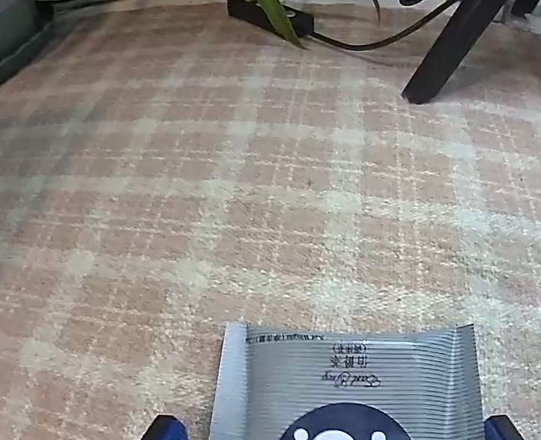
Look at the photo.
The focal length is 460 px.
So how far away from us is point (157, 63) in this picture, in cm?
Looks like 26.4 cm.

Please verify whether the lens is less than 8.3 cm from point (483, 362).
no

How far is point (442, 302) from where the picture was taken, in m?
I'd say 0.135 m.

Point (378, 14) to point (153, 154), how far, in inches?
approx 7.2 in

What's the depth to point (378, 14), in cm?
28.6 cm.

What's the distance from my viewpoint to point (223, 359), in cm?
Looks like 12.9 cm.

